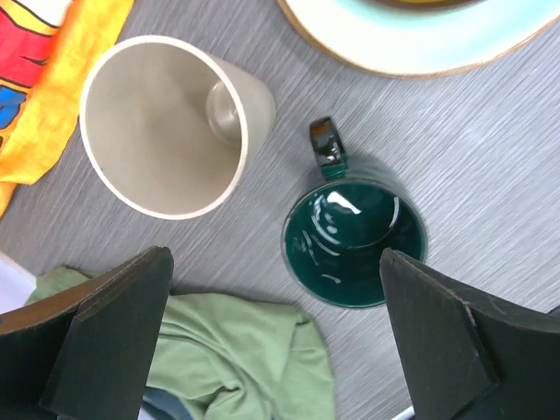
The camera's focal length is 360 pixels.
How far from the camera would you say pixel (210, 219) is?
33.2 centimetres
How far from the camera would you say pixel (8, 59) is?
27.5 centimetres
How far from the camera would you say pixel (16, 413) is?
6.5 centimetres
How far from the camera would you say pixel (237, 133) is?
29.8 centimetres
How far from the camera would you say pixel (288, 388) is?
36.1 centimetres
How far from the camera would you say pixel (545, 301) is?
29.4 centimetres
